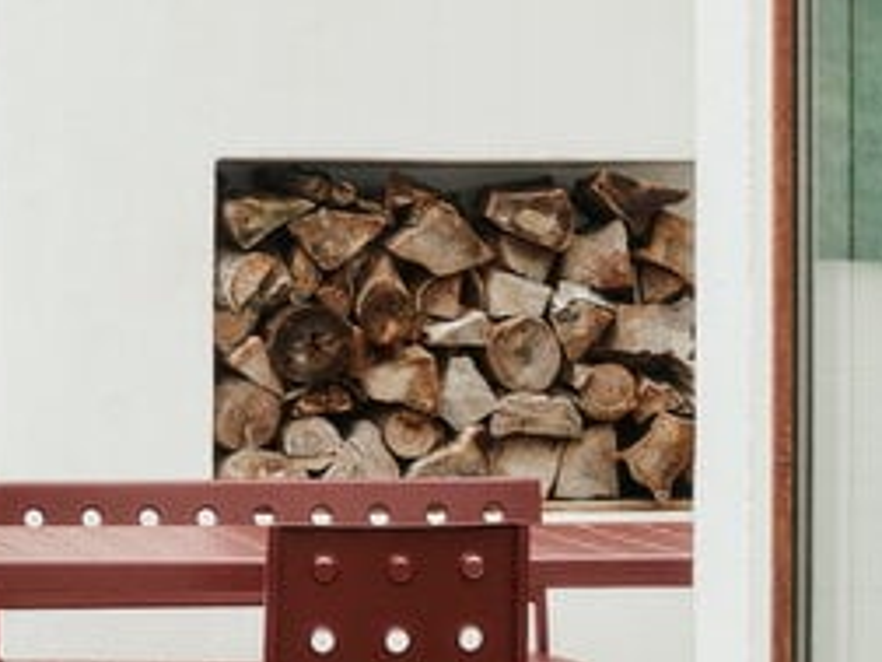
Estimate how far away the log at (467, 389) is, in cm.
947.7
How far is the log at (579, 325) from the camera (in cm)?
950.8
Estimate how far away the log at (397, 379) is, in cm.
942.2
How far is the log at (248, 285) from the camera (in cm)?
938.3
